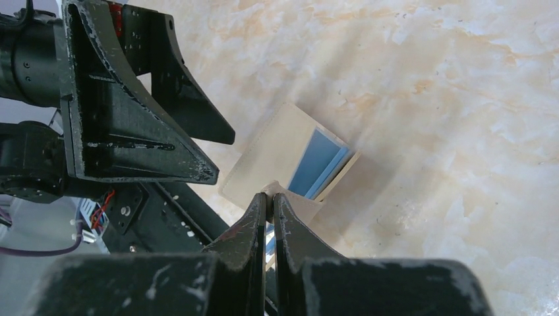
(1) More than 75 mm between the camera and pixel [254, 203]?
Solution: Yes
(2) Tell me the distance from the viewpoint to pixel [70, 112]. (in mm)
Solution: 154 mm
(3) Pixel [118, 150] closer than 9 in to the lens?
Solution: Yes
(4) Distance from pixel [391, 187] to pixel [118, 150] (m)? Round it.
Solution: 0.20 m
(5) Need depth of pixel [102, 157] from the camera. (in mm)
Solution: 179 mm
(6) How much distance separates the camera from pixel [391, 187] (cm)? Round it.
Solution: 23 cm
